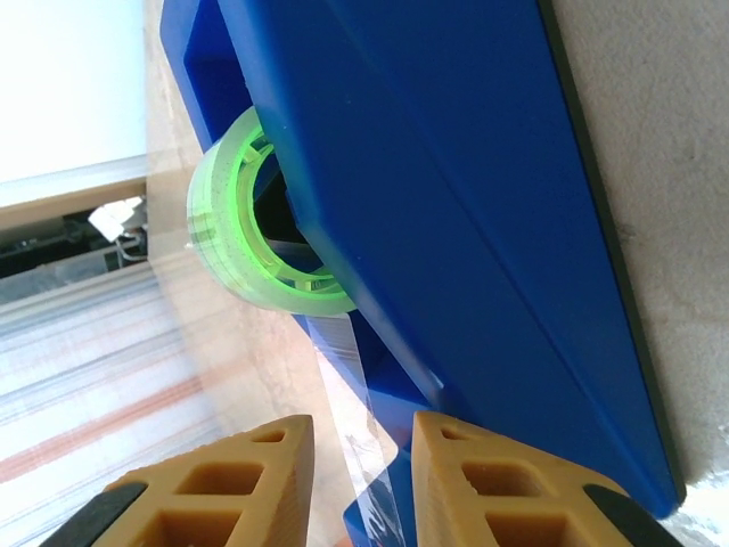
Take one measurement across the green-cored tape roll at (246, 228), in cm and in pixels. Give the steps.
Actual size ≈ 3.3 cm
Opposite edges: (209, 148), (293, 314)
Size in pixels = √((293 − 209)² + (314 − 148)²) = 186 px
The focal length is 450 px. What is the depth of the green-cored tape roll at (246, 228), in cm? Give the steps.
Depth = focal length × actual size / size in pixels = 450 × 3.3 / 186 = 8.0 cm
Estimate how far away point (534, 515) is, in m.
0.06
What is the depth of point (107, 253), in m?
3.49
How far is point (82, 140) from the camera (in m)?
0.55
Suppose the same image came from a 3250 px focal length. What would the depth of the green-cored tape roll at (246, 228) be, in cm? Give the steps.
Depth = focal length × actual size / size in pixels = 3250 × 3.3 / 186 = 57.7 cm
